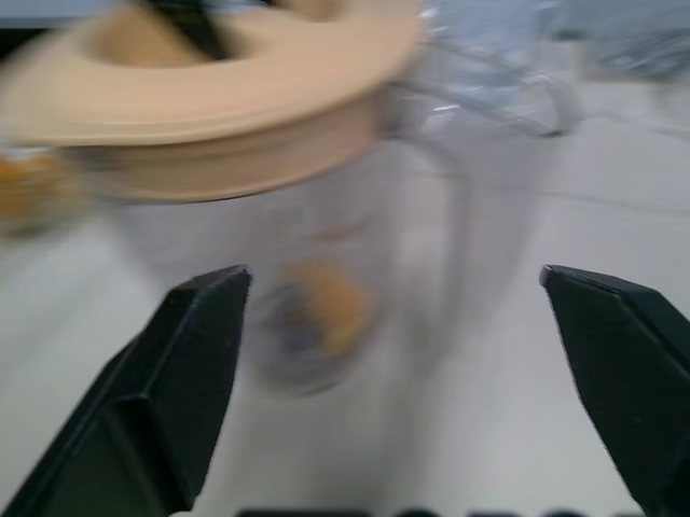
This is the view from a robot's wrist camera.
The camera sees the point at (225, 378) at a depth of 8.3 cm.
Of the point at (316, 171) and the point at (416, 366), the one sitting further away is the point at (416, 366).
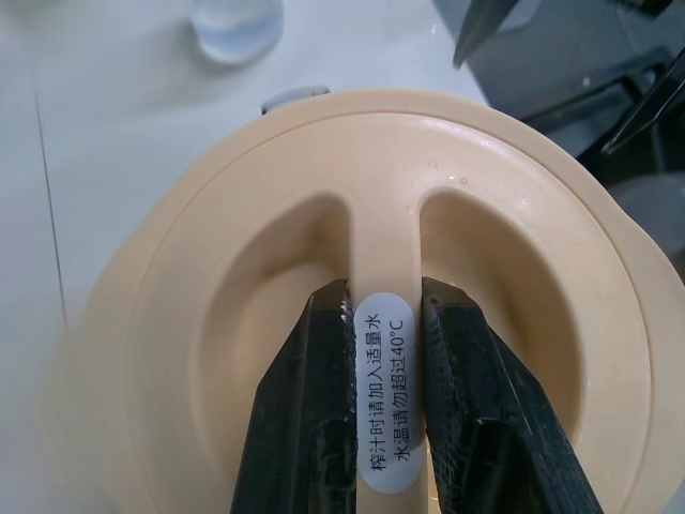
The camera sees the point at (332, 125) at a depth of 10.9 cm.
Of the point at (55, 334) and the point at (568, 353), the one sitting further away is the point at (55, 334).
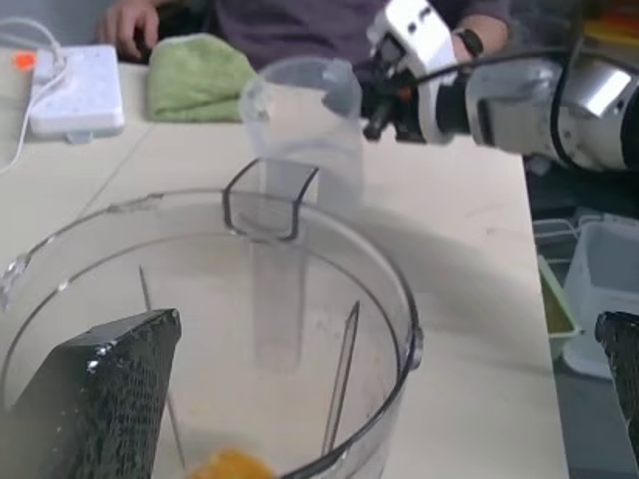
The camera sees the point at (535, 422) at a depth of 36.8 cm.
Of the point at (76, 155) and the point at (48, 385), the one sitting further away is the point at (76, 155).
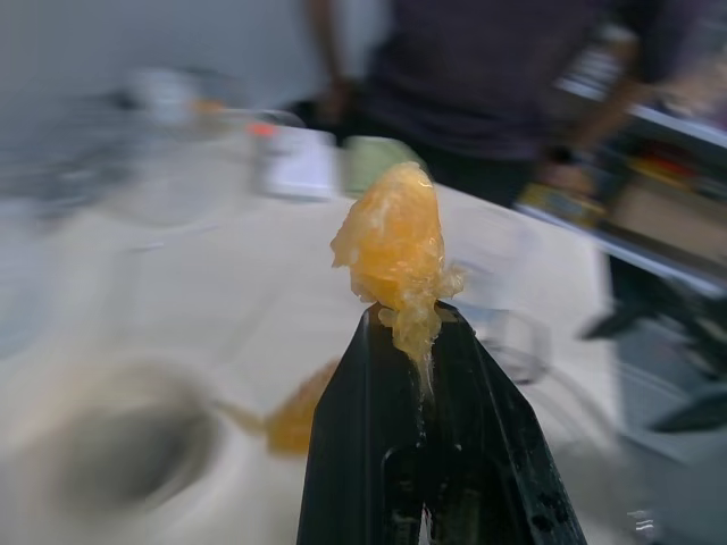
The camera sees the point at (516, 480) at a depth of 5.8 cm.
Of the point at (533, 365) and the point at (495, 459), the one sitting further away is the point at (533, 365).
